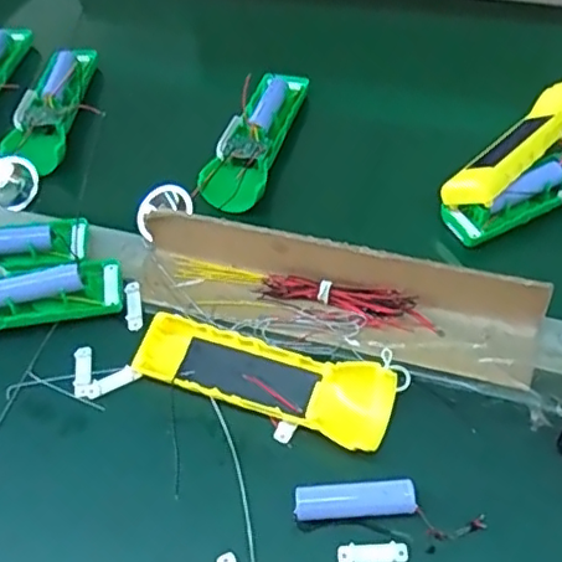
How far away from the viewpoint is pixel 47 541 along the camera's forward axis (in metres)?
0.404

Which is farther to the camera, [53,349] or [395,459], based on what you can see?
[53,349]

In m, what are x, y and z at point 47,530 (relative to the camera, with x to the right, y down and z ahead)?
(-0.135, 0.145, 0.407)

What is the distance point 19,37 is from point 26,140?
0.177 metres

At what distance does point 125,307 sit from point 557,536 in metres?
0.309

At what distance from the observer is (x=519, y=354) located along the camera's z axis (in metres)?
0.450

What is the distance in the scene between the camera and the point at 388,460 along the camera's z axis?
0.411 meters

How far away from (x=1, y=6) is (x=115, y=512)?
82.6 cm

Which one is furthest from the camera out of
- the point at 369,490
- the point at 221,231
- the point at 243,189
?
the point at 243,189

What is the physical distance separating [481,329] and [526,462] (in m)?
0.093

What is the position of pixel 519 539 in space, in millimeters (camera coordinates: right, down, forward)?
(130, 141, 379)

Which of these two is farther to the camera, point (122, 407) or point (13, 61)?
point (13, 61)

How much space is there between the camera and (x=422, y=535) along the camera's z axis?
38.4cm

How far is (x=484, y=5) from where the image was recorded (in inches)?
31.02

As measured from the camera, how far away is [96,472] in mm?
427

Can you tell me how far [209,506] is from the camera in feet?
1.325

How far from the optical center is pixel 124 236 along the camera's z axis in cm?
54.5

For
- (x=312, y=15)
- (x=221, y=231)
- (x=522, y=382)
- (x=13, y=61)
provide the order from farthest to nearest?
(x=312, y=15)
(x=13, y=61)
(x=221, y=231)
(x=522, y=382)

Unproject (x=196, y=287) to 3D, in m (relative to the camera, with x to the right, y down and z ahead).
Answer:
(-0.061, 0.005, 0.508)

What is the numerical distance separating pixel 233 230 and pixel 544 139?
0.251 metres

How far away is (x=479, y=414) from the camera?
43.1cm

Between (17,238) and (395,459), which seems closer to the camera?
(395,459)

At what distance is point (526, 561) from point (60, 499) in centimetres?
26.8
